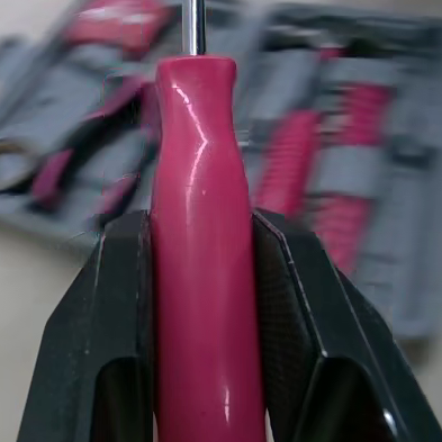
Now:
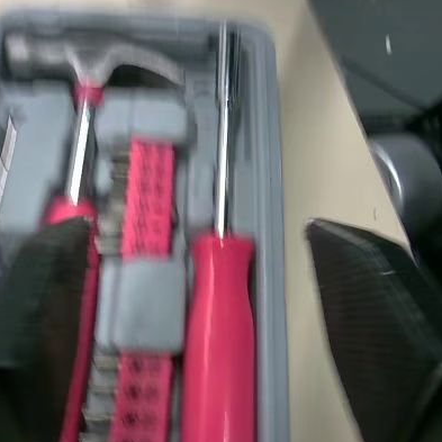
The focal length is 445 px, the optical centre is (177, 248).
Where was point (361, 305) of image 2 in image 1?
on the gripper
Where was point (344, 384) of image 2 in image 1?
on the gripper
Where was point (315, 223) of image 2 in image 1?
on the gripper
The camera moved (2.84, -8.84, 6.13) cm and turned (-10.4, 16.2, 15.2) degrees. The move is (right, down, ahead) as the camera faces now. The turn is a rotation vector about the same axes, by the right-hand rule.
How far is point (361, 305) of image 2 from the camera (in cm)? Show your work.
In image 1: it moves with the camera, so can't triangulate
Estimated depth ≈ 7.3 cm
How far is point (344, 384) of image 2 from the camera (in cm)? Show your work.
In image 1: it moves with the camera, so can't triangulate
Estimated depth ≈ 8.1 cm
